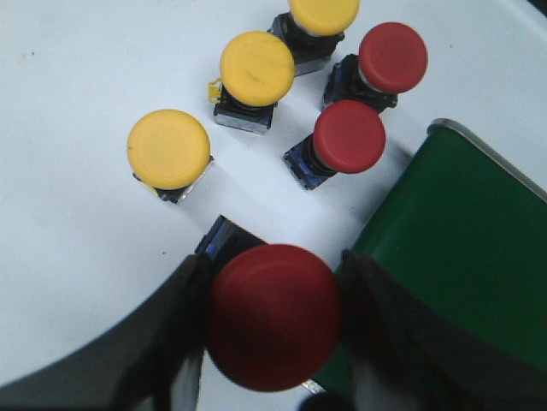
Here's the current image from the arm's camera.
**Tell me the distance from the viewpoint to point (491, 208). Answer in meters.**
0.228 m

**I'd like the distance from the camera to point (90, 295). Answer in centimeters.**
25.5 cm

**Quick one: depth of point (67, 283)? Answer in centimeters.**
25.4 cm

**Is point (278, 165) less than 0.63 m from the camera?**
yes

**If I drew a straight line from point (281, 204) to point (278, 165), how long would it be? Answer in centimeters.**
2.6 cm

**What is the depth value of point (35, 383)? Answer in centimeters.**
6.3 cm

